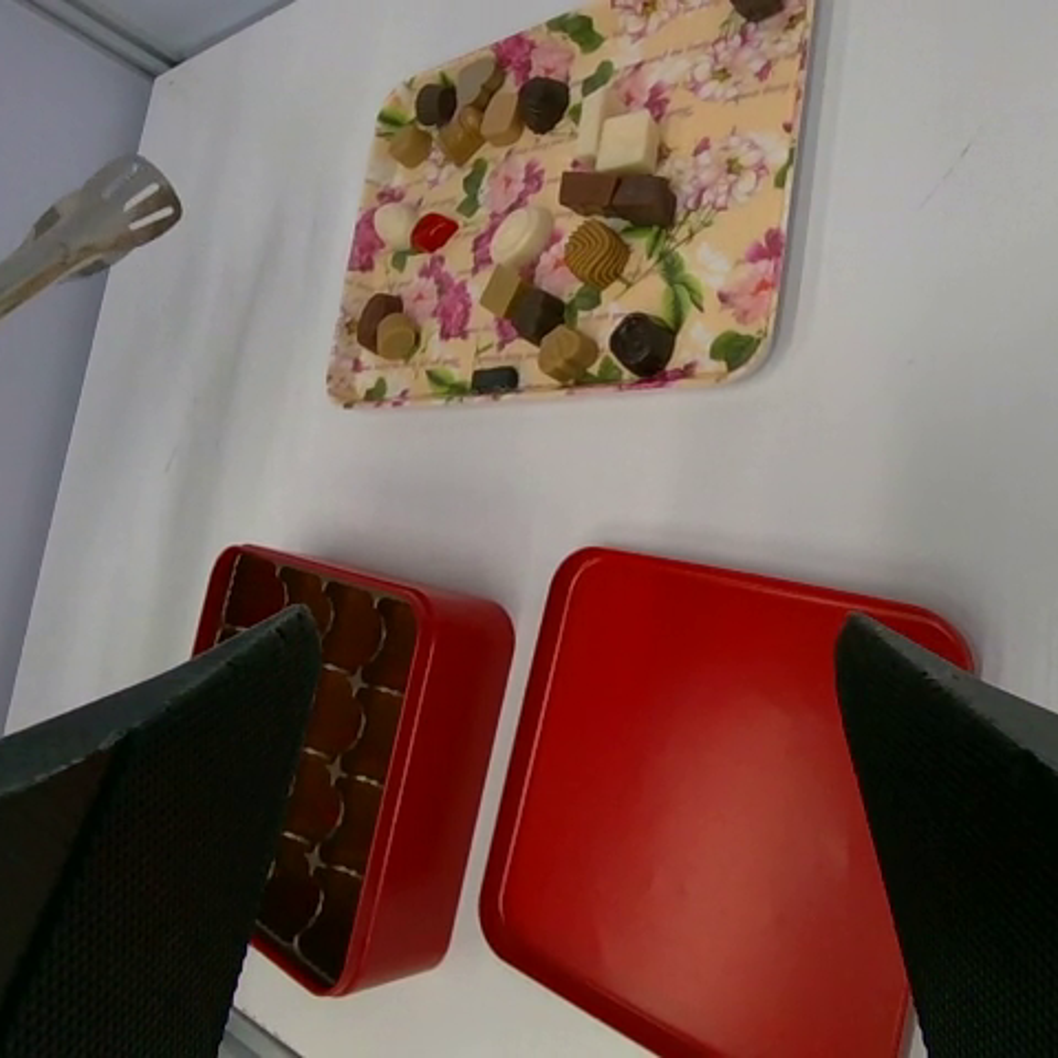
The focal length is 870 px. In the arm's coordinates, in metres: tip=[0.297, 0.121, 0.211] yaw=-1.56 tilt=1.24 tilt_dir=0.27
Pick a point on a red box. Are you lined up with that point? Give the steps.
Red box: pixel (448, 728)
Spot straight below the gripper: (922, 704)
Gap right in the picture ~ -0.198 m
Gap up in the picture ~ -0.004 m
Picture right, in the arm's axes = (cos(yaw), sin(yaw)) = (cos(-1.56), sin(-1.56)) = (0.011, -1.000)
Picture up, in the arm's axes = (-sin(yaw), cos(yaw)) = (1.000, 0.011)
Move = gap right * picture right + gap up * picture up = -0.198 * (0.011, -1.000) + (-0.004) * (1.000, 0.011) = (-0.006, 0.198) m
New position = tip + move = (0.297, 0.121) + (-0.006, 0.198) = (0.291, 0.319) m
Distance to move = sqrt((-0.006)**2 + 0.198**2) = 0.198 m
Lined up (within 0.02 m)? 0.198 >= 0.02, so no
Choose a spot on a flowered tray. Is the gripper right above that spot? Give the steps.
Flowered tray: pixel (752, 223)
Spot straight below the gripper: (922, 704)
Gap right in the picture ~ -0.049 m
Gap up in the picture ~ 0.208 m
Picture right, in the arm's axes = (cos(yaw), sin(yaw)) = (cos(-1.56), sin(-1.56)) = (0.011, -1.000)
Picture up, in the arm's axes = (-sin(yaw), cos(yaw)) = (1.000, 0.011)
Move = gap right * picture right + gap up * picture up = -0.049 * (0.011, -1.000) + 0.208 * (1.000, 0.011) = (0.207, 0.051) m
New position = tip + move = (0.297, 0.121) + (0.207, 0.051) = (0.504, 0.172) m
Distance to move = sqrt(0.207**2 + 0.051**2) = 0.213 m
Lined up (within 0.02 m)? 0.213 >= 0.02, so no
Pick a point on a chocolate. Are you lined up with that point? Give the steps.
Chocolate: pixel (589, 250)
Spot straight below the gripper: (922, 704)
Gap right in the picture ~ -0.124 m
Gap up in the picture ~ 0.214 m
Picture right, in the arm's axes = (cos(yaw), sin(yaw)) = (cos(-1.56), sin(-1.56)) = (0.011, -1.000)
Picture up, in the arm's axes = (-sin(yaw), cos(yaw)) = (1.000, 0.011)
Move = gap right * picture right + gap up * picture up = -0.124 * (0.011, -1.000) + 0.214 * (1.000, 0.011) = (0.213, 0.126) m
New position = tip + move = (0.297, 0.121) + (0.213, 0.126) = (0.510, 0.247) m
Distance to move = sqrt(0.213**2 + 0.126**2) = 0.247 m
Lined up (within 0.02 m)? 0.247 >= 0.02, so no
